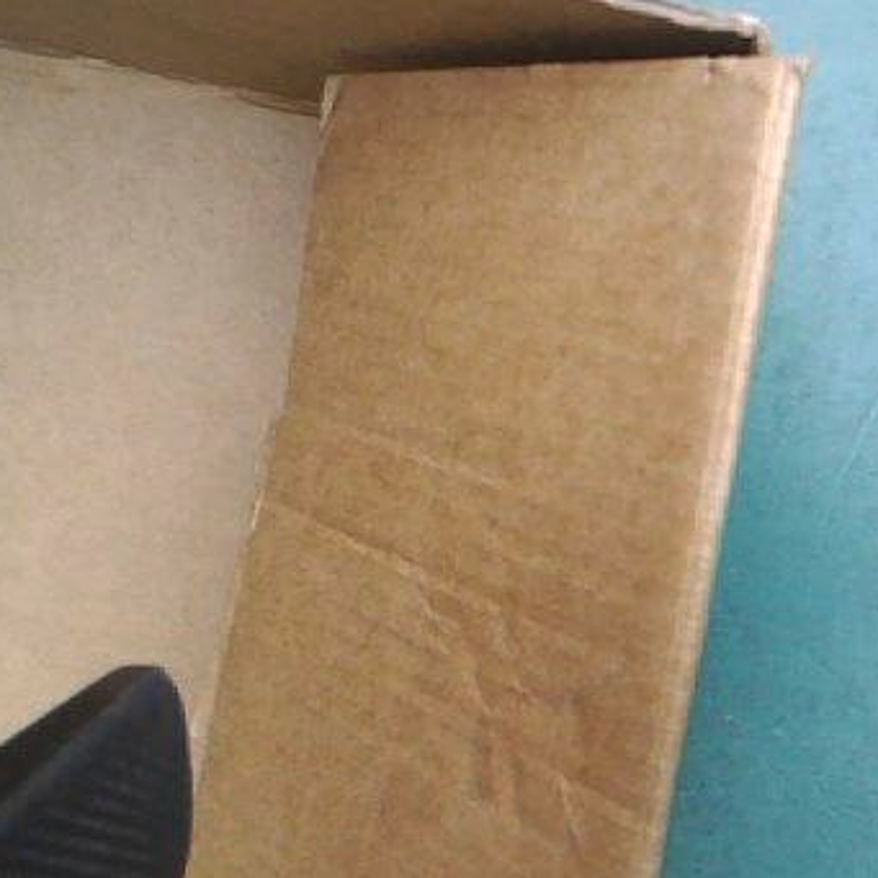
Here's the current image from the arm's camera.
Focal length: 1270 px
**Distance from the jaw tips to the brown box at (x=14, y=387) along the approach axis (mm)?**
153mm

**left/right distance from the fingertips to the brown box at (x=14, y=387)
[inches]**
Left by 5.0in

